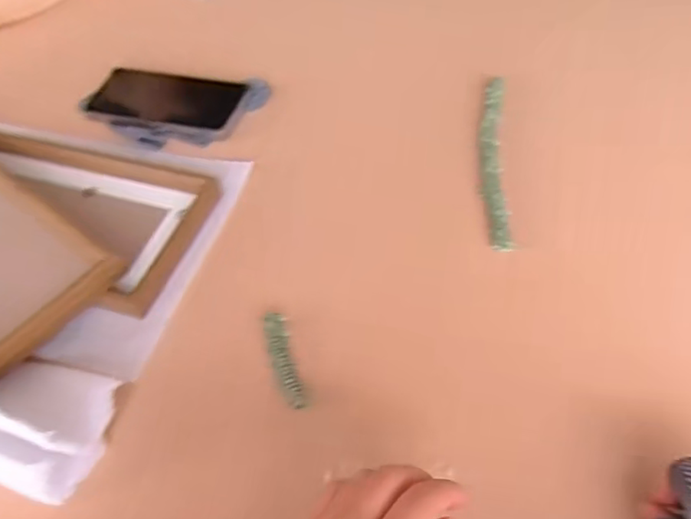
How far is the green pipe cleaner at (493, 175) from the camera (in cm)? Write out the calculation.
Edges: (488, 78), (498, 250)
Real size ≈ 16.2 cm
Apparent size = √((498 - 488)² + (250 - 78)²) = 172 px
Focal length ≈ 600 px
Depth = focal length × real size / apparent size = 600 × 16.2 / 172 = 56.5 cm
